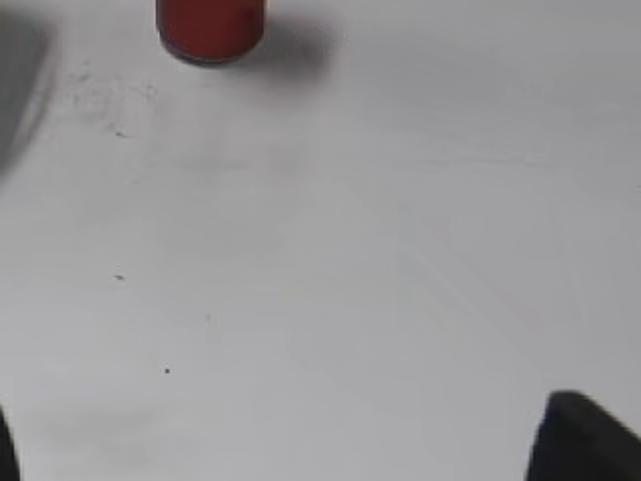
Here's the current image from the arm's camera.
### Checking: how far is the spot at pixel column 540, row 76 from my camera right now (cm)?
50.3cm

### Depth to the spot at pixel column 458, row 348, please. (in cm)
38.8cm

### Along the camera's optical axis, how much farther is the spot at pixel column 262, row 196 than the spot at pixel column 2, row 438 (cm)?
32.2cm

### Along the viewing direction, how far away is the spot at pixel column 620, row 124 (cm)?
48.4cm

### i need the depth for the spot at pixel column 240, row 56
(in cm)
49.2cm

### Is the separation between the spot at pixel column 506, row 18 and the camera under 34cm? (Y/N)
N

